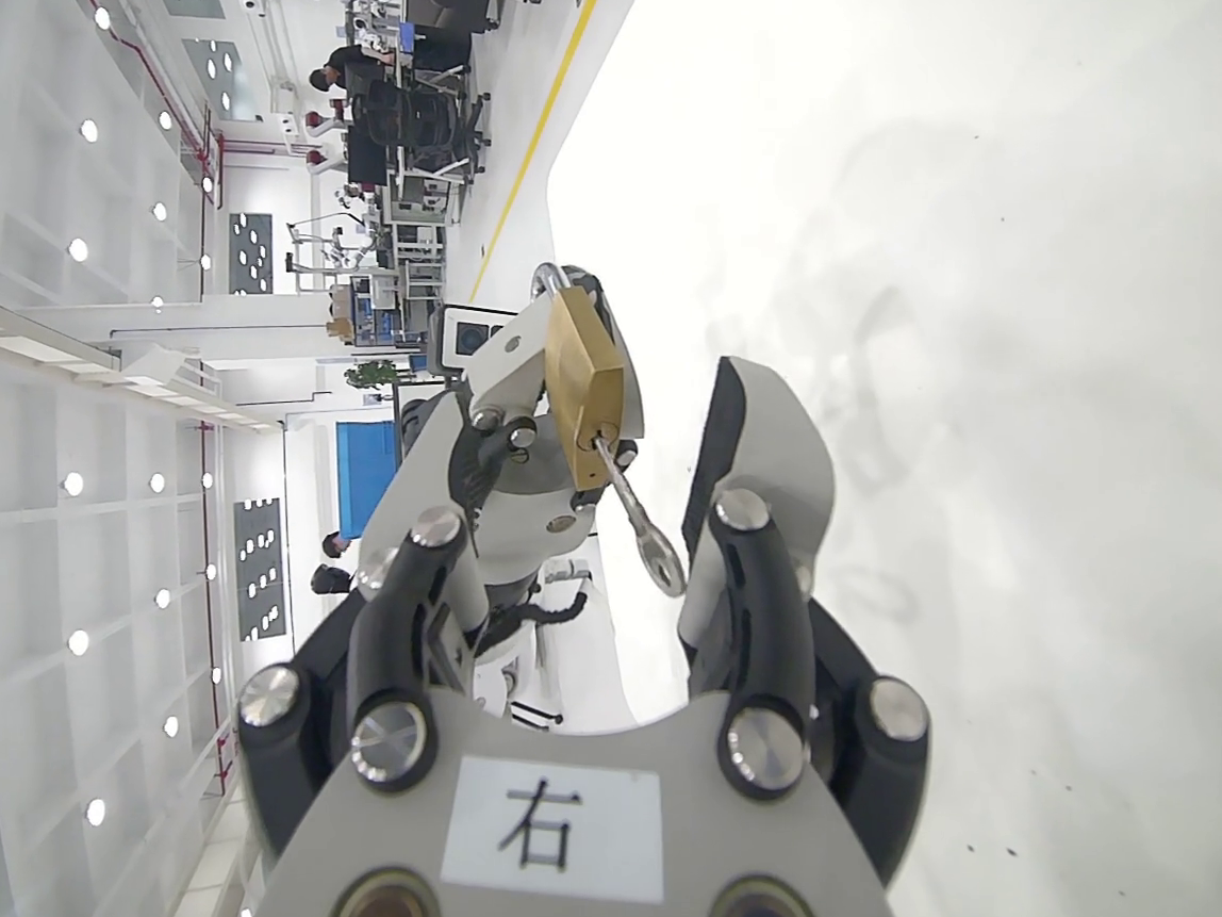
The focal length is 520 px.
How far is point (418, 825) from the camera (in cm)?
6.3
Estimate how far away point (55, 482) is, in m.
4.211
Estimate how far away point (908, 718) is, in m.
0.083
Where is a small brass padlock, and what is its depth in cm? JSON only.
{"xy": [584, 381], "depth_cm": 14.7}
